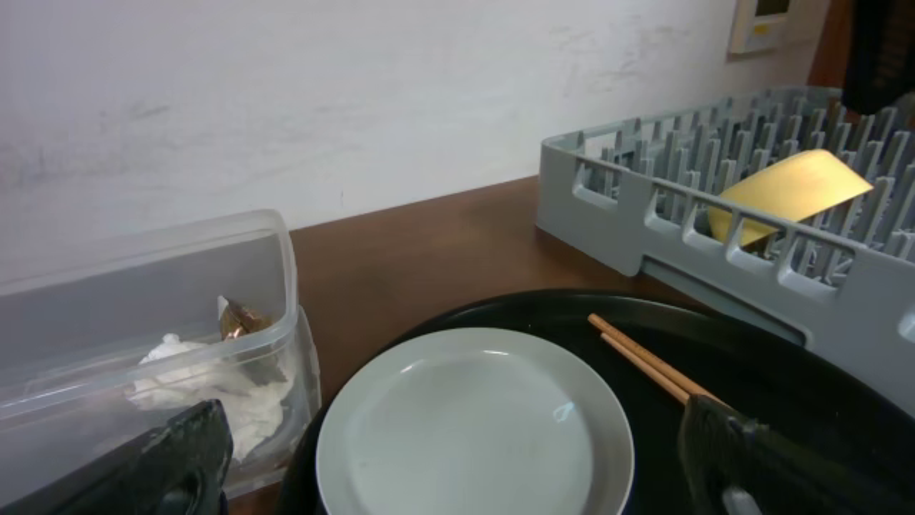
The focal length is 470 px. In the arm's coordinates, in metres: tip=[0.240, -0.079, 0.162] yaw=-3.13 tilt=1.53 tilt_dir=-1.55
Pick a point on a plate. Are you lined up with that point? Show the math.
Plate: at (475, 427)
Where the gripper would land if it went straight down: below the image
Gap right in the image ≈ 0.000 m
Gap up in the image ≈ 0.149 m
Image right, in the arm's axes = (cos(yaw), sin(yaw)) = (cos(-3.13), sin(-3.13)) = (-1.000, -0.012)
Image up, in the arm's axes = (-sin(yaw), cos(yaw)) = (0.012, -1.000)
Move = gap right * image right + gap up * image up = 0.000 * (-1.000, -0.012) + 0.149 * (0.012, -1.000) = (0.002, -0.149) m
Goal = tip + move = (0.240, -0.079) + (0.002, -0.149) = (0.242, -0.228) m
Length of the move = sqrt(0.002^2 + (-0.149)^2) = 0.149 m
Lined up (within 0.02 m)? 0.149 >= 0.02, so no
